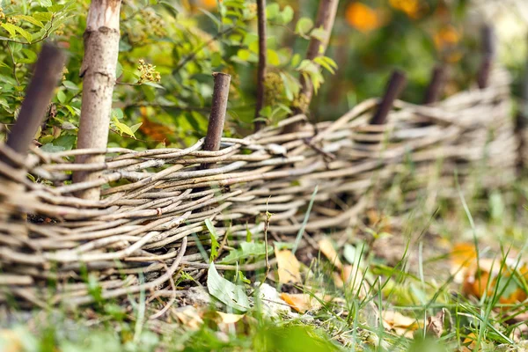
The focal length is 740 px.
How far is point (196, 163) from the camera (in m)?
0.976
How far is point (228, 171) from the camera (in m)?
1.032
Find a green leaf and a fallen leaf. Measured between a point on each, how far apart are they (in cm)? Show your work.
Green leaf: pixel (226, 290), depth ≈ 94.1 cm
Fallen leaf: pixel (304, 301), depth ≈ 103.2 cm
Difference across the image ≈ 10.9 cm
Depth difference = 103.2 − 94.1 = 9.1 cm
Distance = √(difference across the image² + depth difference²) = √(10.9² + 9.1²) = 14.2 cm
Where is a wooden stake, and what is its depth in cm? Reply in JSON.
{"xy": [217, 112], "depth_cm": 99.0}
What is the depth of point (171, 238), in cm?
94.0
